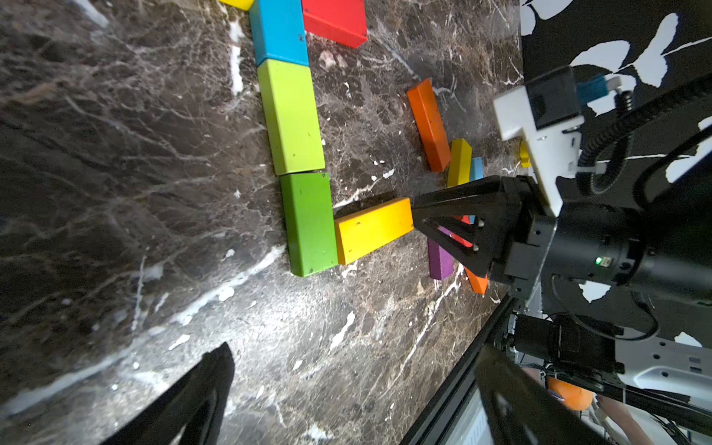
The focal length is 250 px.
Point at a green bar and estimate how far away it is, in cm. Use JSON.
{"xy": [310, 223], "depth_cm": 15.9}
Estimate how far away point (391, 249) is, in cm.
23.9
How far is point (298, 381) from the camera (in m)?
0.168
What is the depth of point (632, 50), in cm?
51.1
